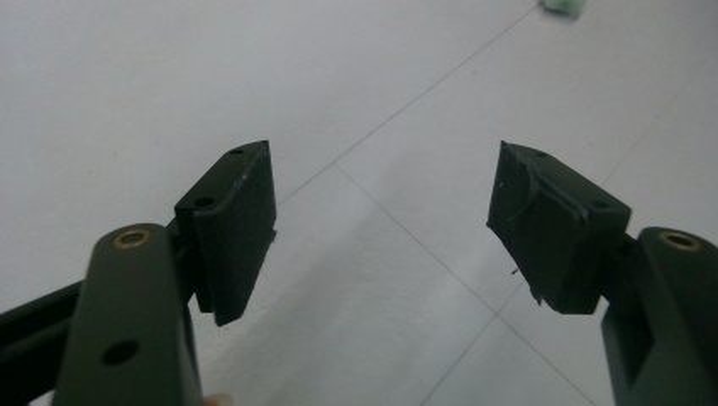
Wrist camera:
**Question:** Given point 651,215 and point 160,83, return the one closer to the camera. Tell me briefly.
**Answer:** Weighing point 651,215 against point 160,83 for camera distance, the nearer is point 651,215.

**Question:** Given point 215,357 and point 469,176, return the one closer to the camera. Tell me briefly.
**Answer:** Weighing point 215,357 against point 469,176 for camera distance, the nearer is point 215,357.

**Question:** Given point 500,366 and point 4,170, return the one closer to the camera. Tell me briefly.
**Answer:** Weighing point 500,366 against point 4,170 for camera distance, the nearer is point 500,366.

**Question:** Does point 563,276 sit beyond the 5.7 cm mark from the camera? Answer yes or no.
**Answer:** Yes

